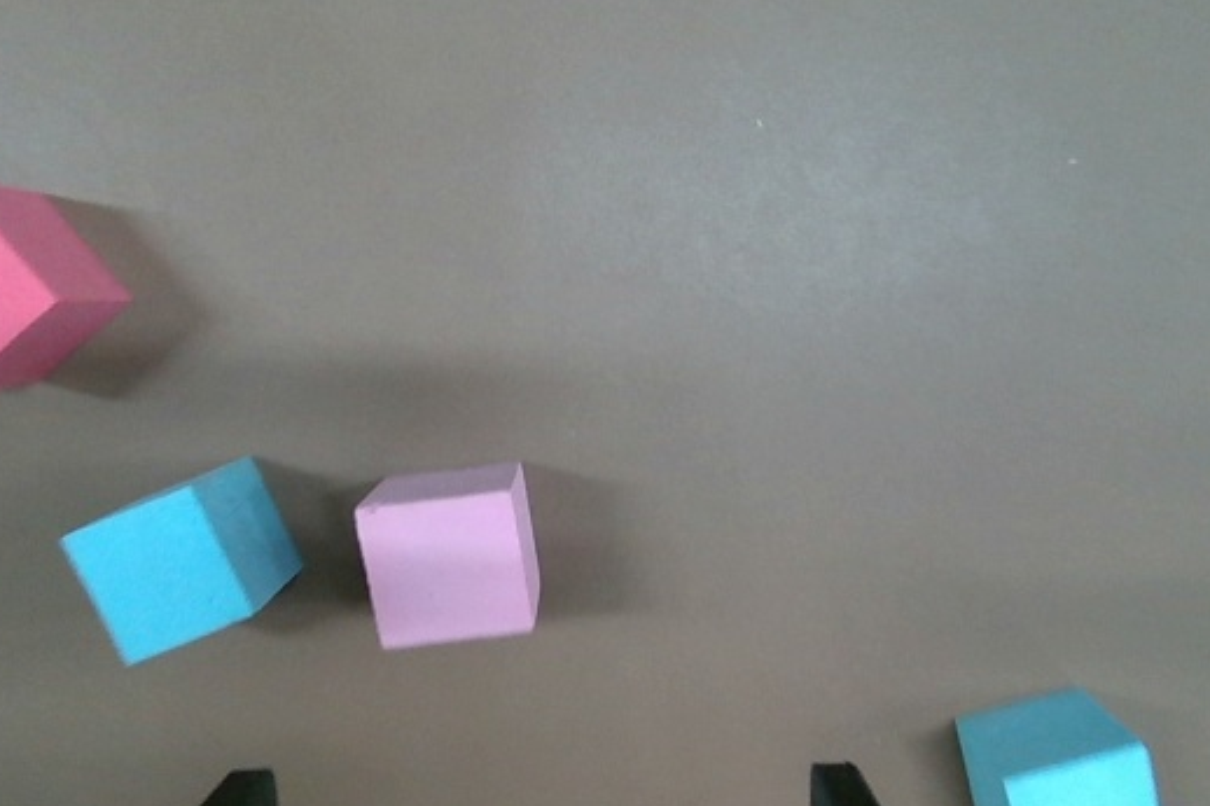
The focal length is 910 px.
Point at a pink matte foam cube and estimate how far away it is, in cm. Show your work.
Pixel: (447, 536)
Endpoints: (437, 472), (458, 639)
Apparent size = √((458 − 437)² + (639 − 472)²) = 168 px
Real size ≈ 7.2 cm
Depth = focal length × real size / apparent size = 910 × 7.2 / 168 = 39.0 cm
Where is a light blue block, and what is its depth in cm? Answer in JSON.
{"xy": [1059, 772], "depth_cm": 37.6}
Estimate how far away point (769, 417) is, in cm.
40.7
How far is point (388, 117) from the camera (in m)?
0.39
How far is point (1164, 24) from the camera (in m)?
0.38
